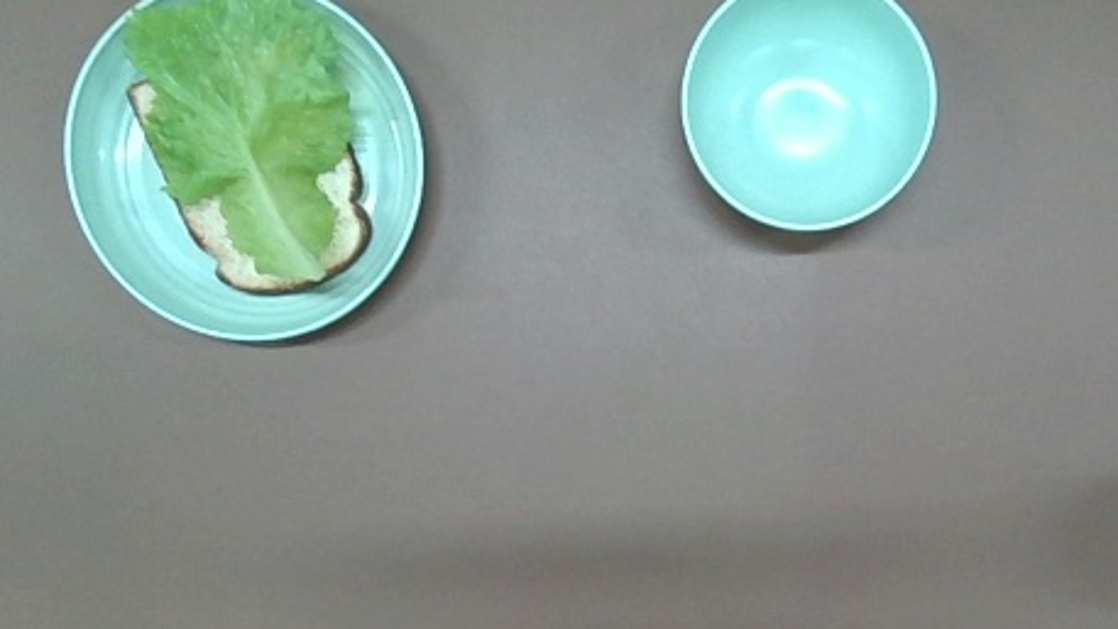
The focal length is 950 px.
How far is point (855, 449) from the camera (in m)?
0.573
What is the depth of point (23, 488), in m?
0.571
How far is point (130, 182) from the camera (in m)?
0.539
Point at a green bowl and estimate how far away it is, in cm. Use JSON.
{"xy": [810, 99], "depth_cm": 53.7}
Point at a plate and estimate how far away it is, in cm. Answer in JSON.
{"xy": [138, 233], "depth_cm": 54.1}
